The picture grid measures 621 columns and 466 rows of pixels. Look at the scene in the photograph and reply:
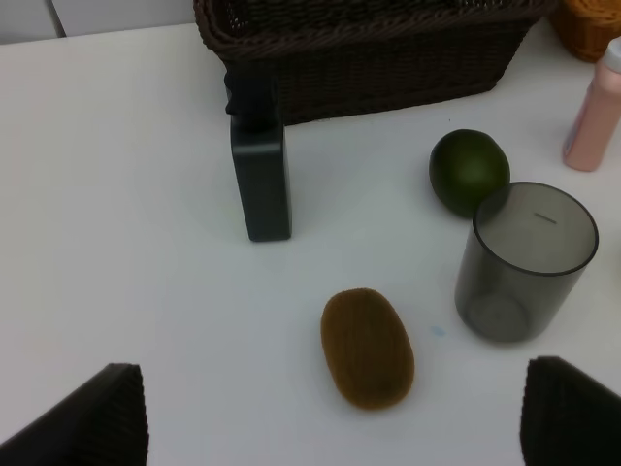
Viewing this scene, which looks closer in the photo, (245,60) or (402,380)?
(402,380)

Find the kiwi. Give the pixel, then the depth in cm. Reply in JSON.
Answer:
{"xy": [368, 346], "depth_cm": 36.5}

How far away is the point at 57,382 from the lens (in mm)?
395

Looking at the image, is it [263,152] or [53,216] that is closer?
[263,152]

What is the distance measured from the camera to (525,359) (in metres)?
0.402

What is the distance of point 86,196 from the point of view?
1.617 ft

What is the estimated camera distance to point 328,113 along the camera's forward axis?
53.9 centimetres

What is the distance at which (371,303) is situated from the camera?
38.8 cm

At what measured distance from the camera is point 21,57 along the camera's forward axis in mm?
606

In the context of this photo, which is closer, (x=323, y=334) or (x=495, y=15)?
(x=323, y=334)

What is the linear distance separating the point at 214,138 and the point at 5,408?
0.273m

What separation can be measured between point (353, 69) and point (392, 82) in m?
0.044

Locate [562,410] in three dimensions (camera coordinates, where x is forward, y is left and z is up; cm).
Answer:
(10.4, -4.3, -3.0)

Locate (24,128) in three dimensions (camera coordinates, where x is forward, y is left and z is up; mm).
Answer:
(543, 266, 99)

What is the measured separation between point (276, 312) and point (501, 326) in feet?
0.508

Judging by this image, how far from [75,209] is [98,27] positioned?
248 mm

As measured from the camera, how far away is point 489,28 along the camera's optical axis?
0.483m

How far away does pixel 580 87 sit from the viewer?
1.883 feet
